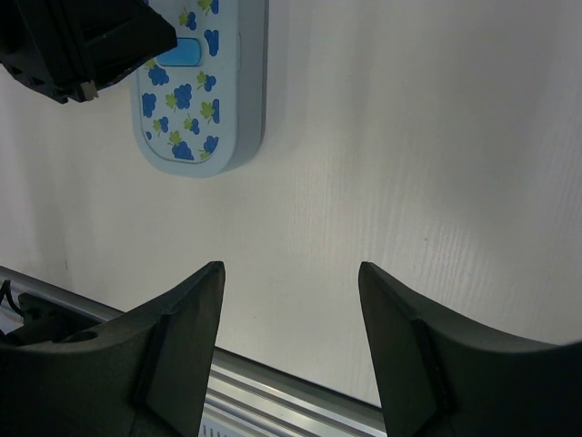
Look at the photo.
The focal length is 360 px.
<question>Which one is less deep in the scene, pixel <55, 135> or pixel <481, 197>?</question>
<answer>pixel <481, 197></answer>
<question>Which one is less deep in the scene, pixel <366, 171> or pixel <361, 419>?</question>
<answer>pixel <366, 171></answer>
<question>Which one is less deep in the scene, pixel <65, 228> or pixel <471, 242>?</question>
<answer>pixel <471, 242></answer>
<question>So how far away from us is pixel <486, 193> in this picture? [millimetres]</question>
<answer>246mm</answer>
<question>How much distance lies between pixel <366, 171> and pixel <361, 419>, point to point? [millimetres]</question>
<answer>237mm</answer>
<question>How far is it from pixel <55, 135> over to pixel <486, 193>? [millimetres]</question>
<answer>467mm</answer>
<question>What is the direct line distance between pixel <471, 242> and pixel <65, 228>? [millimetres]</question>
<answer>481mm</answer>
